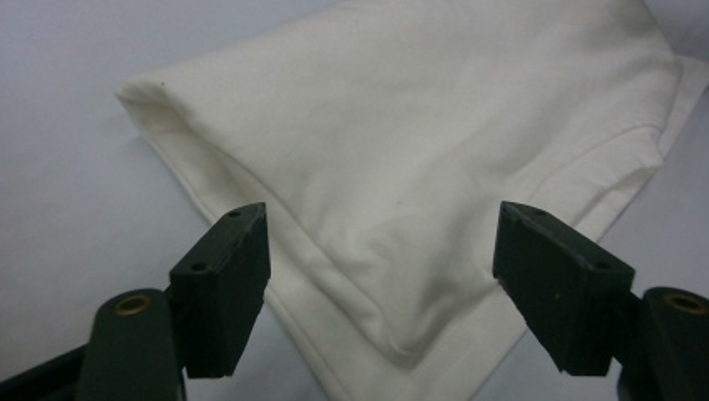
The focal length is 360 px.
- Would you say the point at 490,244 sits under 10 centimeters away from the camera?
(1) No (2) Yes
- (1) No
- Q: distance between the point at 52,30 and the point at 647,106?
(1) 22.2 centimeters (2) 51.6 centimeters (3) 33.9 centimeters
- (3) 33.9 centimeters
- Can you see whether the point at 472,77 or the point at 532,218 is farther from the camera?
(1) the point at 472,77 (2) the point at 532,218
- (1) the point at 472,77
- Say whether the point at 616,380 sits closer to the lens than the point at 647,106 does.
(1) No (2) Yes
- (2) Yes
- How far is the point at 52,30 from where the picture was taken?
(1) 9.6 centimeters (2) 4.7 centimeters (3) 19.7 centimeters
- (3) 19.7 centimeters
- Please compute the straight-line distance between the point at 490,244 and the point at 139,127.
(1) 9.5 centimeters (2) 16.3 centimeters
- (2) 16.3 centimeters
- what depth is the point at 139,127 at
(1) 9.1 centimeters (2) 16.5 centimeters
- (2) 16.5 centimeters
